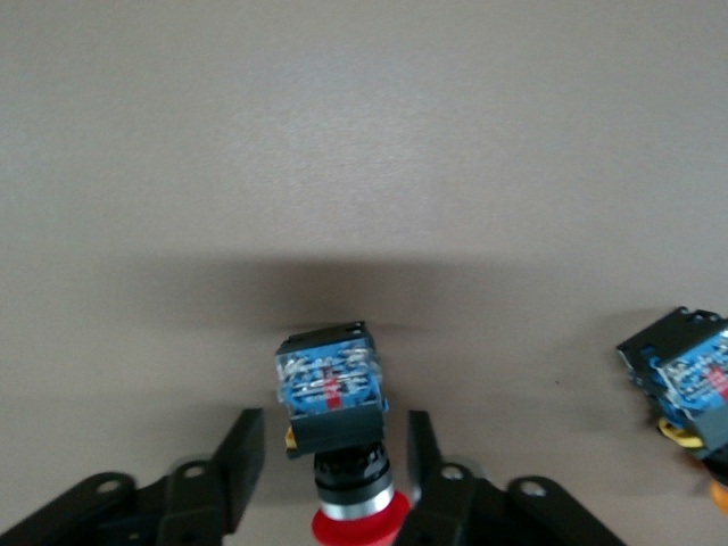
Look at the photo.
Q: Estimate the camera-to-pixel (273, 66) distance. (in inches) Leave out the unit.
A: 6.6
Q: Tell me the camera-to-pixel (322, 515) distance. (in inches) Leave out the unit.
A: 6.7
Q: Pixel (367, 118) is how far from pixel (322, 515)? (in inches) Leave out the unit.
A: 6.1
